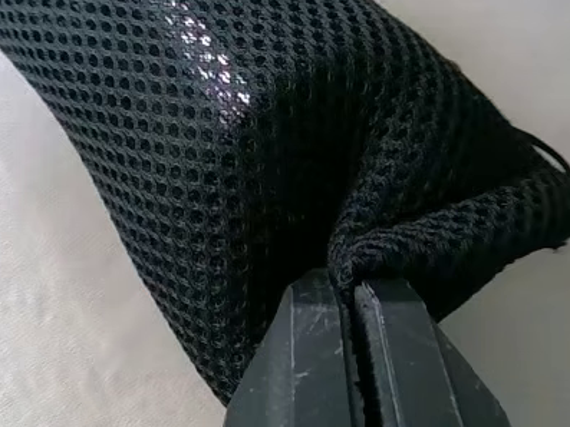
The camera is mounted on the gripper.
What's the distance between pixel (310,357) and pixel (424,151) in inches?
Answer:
2.0 inches.
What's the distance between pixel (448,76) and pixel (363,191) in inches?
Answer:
1.1 inches.
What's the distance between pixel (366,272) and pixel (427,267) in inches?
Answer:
0.4 inches.
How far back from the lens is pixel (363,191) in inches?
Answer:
3.9 inches.
